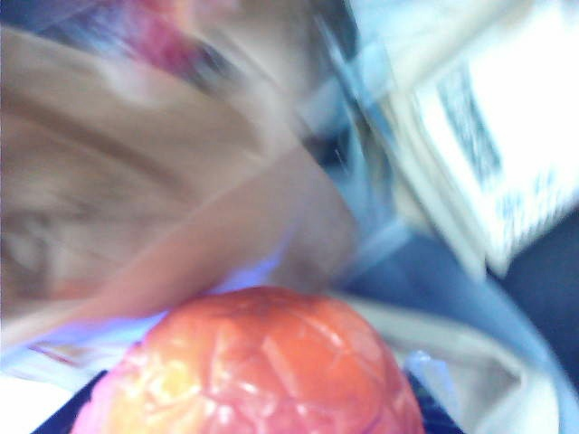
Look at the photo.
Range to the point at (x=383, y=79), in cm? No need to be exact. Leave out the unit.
18

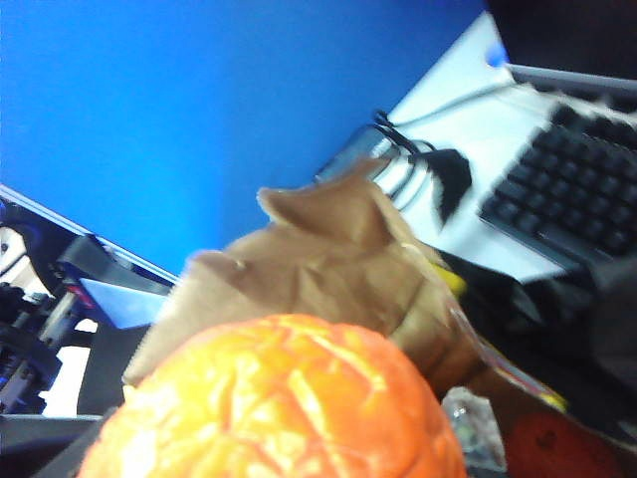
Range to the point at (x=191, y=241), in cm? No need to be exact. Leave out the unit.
59

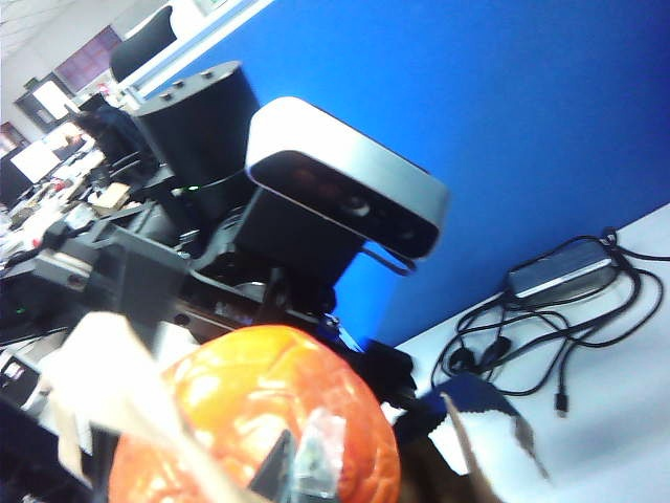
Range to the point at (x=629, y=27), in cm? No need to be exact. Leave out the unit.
47

